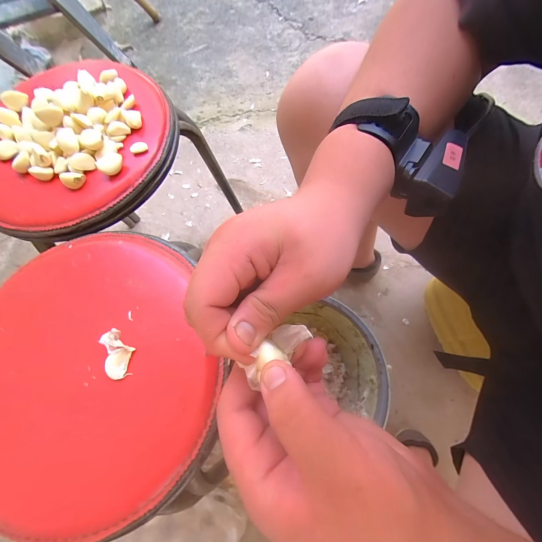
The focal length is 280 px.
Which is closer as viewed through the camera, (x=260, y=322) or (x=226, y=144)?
(x=260, y=322)

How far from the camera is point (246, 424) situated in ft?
0.48

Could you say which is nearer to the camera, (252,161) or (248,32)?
(252,161)

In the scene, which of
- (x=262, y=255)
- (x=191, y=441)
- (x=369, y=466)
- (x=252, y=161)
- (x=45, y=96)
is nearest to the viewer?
(x=369, y=466)

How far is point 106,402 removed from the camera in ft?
0.85

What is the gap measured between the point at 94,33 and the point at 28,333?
3.738ft

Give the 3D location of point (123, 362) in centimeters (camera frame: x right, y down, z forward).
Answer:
(-13.9, 8.6, 26.1)

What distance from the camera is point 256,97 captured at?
100.4cm

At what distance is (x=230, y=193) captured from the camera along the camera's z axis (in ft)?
2.01

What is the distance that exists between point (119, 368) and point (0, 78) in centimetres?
157.7

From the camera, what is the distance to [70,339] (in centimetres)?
27.6

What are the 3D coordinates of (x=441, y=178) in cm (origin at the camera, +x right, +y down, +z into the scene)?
(11.9, -6.5, 19.4)

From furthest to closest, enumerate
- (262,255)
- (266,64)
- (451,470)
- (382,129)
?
1. (266,64)
2. (451,470)
3. (382,129)
4. (262,255)

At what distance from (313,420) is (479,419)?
36.1cm

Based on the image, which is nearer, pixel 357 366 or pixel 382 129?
pixel 382 129

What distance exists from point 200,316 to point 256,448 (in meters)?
0.07

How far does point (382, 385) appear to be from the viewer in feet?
1.30

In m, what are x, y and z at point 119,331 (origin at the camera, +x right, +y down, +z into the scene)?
(-0.150, 0.060, 0.275)

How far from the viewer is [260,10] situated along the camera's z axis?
1134 mm

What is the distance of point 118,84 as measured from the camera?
1.233ft

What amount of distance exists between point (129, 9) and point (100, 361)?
1.67 meters

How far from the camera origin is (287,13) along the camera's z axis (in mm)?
1107
